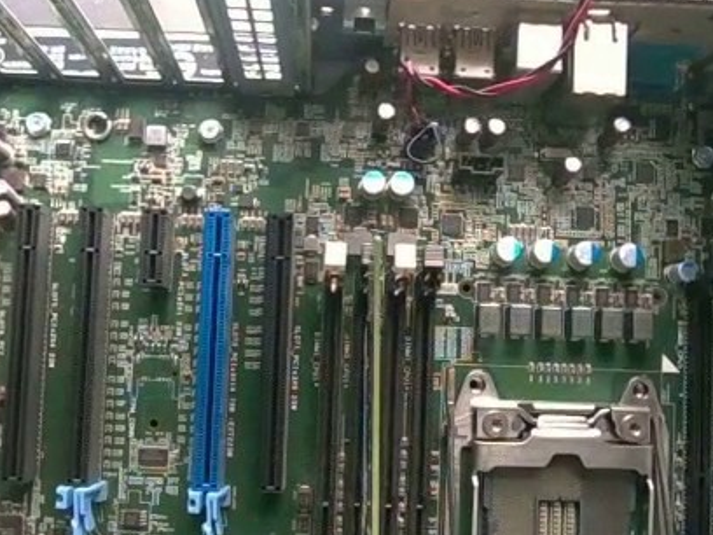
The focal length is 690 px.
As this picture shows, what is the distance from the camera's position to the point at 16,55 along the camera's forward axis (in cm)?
22.0

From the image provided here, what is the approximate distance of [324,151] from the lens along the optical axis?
241 millimetres

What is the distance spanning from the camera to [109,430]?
0.222 metres

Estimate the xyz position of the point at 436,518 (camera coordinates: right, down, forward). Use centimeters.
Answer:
(2.6, 8.3, 22.2)

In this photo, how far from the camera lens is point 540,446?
221mm

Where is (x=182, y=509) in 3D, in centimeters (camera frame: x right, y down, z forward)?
(-5.7, 8.0, 21.9)

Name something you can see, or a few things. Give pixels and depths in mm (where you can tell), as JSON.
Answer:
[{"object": "CPU socket", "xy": [553, 518], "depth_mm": 224}, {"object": "motherboard", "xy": [168, 168], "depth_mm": 237}, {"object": "ram", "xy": [376, 430]}]

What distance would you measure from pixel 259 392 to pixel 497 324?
82 millimetres

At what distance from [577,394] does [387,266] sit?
78mm

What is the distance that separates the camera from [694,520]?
0.225 m

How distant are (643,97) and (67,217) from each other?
0.668 feet

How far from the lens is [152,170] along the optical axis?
9.30 inches

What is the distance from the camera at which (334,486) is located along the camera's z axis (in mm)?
221

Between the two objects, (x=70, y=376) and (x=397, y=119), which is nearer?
(x=70, y=376)

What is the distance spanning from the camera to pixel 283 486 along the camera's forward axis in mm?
217

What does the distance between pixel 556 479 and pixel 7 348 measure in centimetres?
18.8
